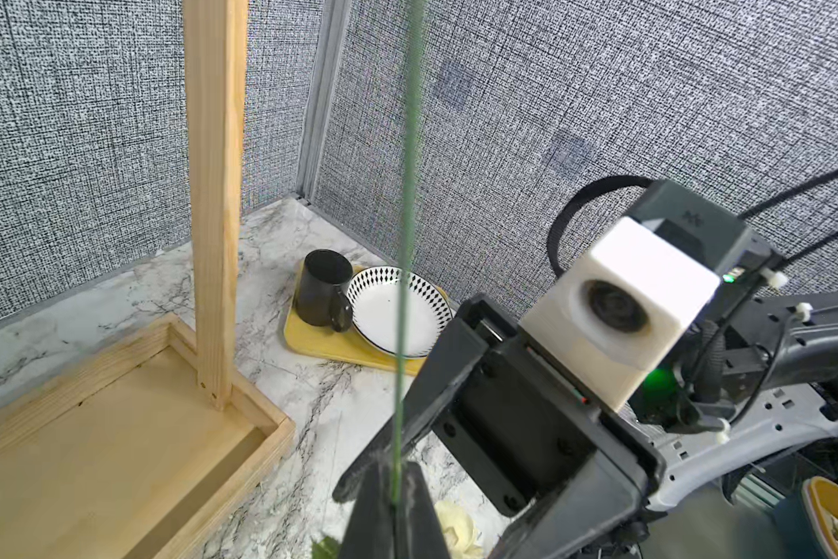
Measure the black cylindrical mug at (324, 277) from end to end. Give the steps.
Actual size: about 11.7 cm
Edge pixels: (324, 325), (325, 249)
Apparent size = sqrt((325 - 324)^2 + (325 - 249)^2) = 76 px
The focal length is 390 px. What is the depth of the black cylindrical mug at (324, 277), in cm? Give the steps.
Depth = focal length * actual size / apparent size = 390 * 11.7 / 76 = 60.0 cm
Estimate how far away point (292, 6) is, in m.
0.673
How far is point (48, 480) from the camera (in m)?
0.397
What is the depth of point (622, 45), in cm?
54.9
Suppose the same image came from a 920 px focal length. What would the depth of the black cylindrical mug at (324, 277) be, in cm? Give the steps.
Depth = focal length * actual size / apparent size = 920 * 11.7 / 76 = 141.6 cm
